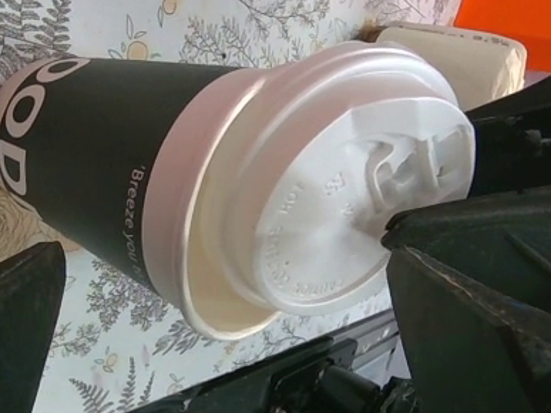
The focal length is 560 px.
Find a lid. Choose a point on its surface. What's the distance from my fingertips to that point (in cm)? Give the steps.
Where the fingertips would meet: at (225, 258), depth ≈ 14.9 cm
Lid: at (360, 138), depth ≈ 14.3 cm
Forward = object depth - fingertip depth = 14.3 - 14.9 = -0.6 cm
Right of the fingertips ≈ 3.5 cm
Down from the fingertips ≈ -3.1 cm
Distance = √(forward² + right² + down²) = √((-0.6)² + 3.5² + (-3.1)²) = 4.7 cm
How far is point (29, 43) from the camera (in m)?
0.209
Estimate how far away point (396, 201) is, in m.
0.164
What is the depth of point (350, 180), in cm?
14.9
